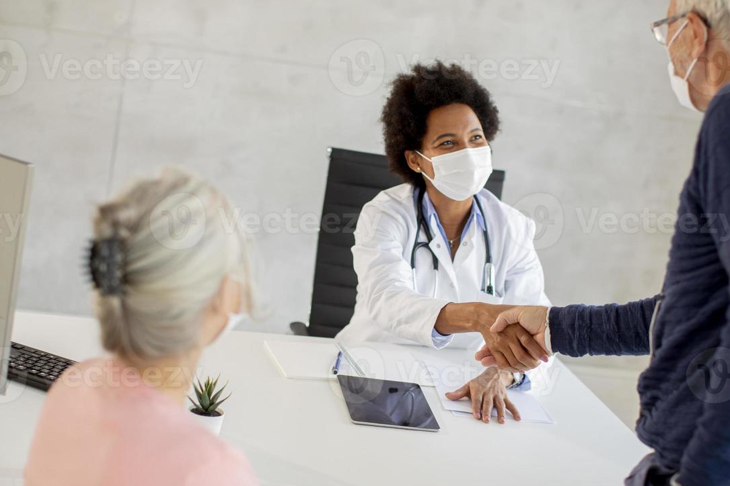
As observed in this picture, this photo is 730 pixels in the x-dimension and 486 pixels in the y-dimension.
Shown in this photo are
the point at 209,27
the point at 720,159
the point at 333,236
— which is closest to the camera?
the point at 720,159

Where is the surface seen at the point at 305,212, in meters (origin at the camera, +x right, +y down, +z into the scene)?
(-0.27, -0.14, 3.83)

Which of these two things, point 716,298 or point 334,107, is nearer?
point 716,298

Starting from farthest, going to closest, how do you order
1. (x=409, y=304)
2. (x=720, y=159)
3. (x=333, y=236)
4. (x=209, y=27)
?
(x=209, y=27) → (x=333, y=236) → (x=409, y=304) → (x=720, y=159)

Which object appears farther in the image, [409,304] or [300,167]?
[300,167]

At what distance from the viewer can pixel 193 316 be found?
1052 millimetres

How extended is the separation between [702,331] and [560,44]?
2728 mm

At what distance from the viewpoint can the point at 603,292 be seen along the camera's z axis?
157 inches

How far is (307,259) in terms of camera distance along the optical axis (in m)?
3.88

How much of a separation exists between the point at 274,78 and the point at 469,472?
2451 millimetres

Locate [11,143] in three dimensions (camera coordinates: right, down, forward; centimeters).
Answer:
(-150, -42, 369)

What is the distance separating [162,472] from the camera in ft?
3.16

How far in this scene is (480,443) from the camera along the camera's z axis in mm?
1748

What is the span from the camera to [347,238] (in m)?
2.72

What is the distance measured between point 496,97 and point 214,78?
4.06 feet

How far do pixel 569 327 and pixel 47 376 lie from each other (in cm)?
108

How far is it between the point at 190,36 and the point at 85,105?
0.53m

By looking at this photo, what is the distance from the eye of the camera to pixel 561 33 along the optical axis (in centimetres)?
375

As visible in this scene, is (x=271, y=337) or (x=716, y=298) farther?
(x=271, y=337)

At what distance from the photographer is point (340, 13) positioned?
366 cm

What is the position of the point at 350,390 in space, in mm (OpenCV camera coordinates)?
(-33, 328, 1902)

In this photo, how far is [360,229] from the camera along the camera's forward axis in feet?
8.01

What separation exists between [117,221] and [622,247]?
3.32 metres
